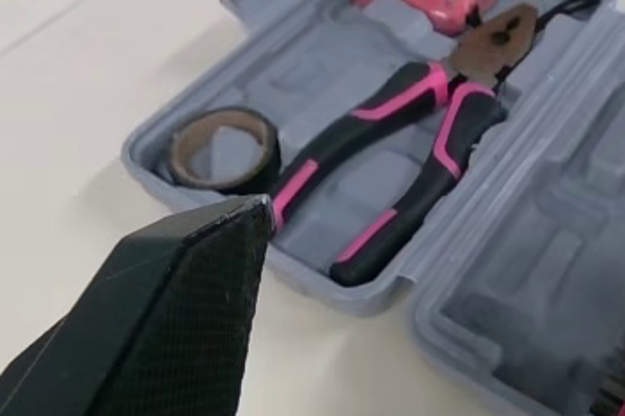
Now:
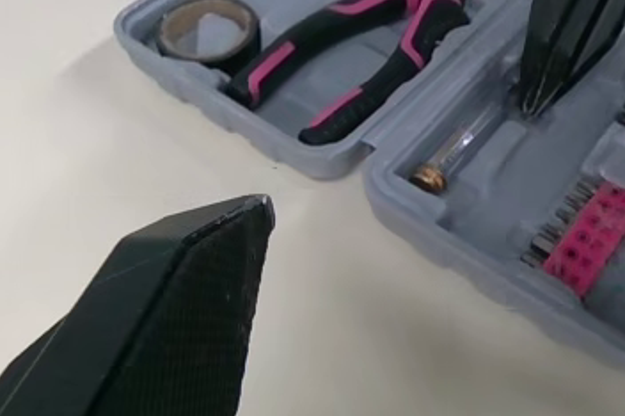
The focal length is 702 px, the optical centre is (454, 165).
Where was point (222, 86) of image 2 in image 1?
hidden
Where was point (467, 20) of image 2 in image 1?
[504, 116]
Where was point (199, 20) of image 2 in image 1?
[213, 136]
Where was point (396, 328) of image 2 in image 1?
out of view
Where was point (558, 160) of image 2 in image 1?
[619, 278]
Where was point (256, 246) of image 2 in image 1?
on the gripper
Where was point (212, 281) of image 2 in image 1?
on the gripper
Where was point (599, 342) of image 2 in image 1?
out of view
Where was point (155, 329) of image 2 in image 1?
on the gripper
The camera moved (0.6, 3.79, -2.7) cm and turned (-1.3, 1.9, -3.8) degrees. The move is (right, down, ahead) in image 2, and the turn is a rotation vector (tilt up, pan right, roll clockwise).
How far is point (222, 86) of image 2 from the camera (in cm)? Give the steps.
In image 1: hidden, so can't triangulate
Estimated depth ≈ 27.2 cm
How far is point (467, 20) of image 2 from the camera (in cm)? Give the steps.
In image 1: (504, 116)
Lens distortion: small
Corrected for the turn = (504, 116) rotated by (1.3, -1.9, 3.8) degrees = (484, 103)
Parallax in y = 103 − 20 = 83 px
Pixels from centre = 103 − 165 = -62 px
Depth = (focal length × move down − pixels from centre × move ahead) ÷ parallax = (702 × 3.79 − (-62) × (-2.7)) ÷ 83 = (2660.58 − 167.4) ÷ 83 = 2493.18 ÷ 83 = 30.0 cm
